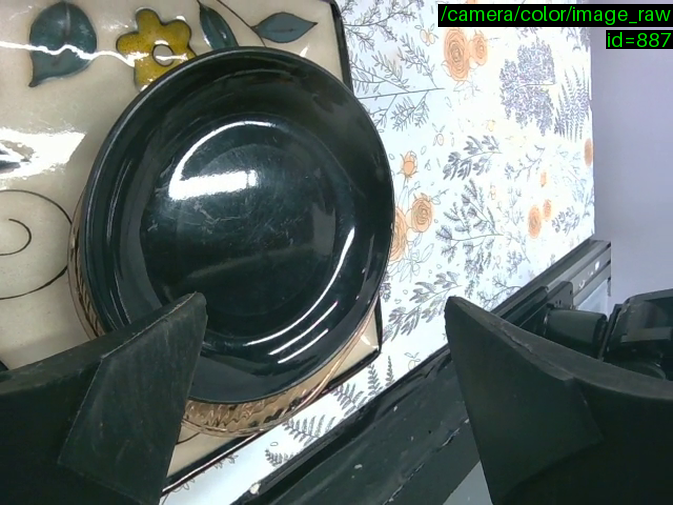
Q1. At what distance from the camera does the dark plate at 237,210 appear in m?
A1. ~0.173 meters.

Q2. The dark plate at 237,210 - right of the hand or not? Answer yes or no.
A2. No.

